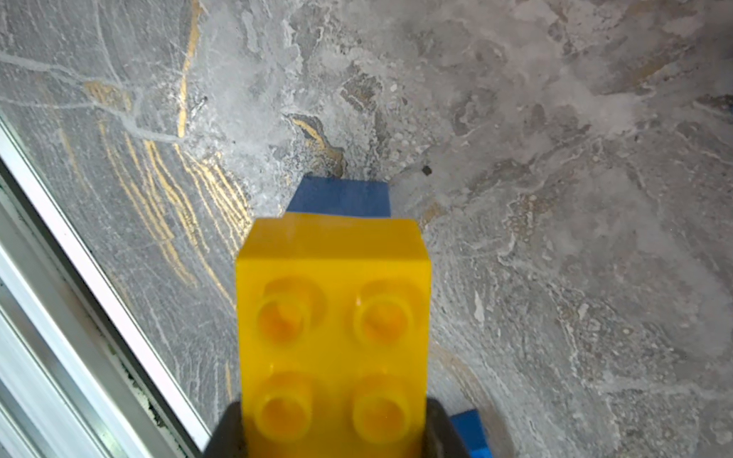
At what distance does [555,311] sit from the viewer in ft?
0.633

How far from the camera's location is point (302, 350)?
3.10 inches

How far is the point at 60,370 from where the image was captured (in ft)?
0.679

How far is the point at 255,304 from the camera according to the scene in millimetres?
76

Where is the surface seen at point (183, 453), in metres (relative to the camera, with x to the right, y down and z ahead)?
(-0.082, 0.091, 0.221)

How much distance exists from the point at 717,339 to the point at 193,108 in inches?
8.39

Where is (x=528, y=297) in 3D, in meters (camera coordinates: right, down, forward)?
(0.061, 0.023, 0.191)

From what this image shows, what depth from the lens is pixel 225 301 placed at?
193 mm

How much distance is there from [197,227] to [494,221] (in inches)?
4.45

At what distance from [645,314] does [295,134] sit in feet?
0.481

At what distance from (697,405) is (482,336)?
88 millimetres

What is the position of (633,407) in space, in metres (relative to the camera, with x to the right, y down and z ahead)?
(0.104, 0.063, 0.206)

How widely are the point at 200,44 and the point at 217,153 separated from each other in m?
0.038

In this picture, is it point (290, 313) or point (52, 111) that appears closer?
point (290, 313)

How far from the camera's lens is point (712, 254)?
0.606 ft

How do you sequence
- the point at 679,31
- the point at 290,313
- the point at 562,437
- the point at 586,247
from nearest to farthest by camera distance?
the point at 290,313 < the point at 679,31 < the point at 586,247 < the point at 562,437

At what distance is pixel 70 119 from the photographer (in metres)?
0.170

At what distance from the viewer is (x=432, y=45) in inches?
6.32

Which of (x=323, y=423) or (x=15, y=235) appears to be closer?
(x=323, y=423)

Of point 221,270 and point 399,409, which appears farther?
point 221,270

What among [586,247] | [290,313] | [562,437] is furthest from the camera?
[562,437]

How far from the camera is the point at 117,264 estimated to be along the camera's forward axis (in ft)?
0.621

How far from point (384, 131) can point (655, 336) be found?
0.127 metres
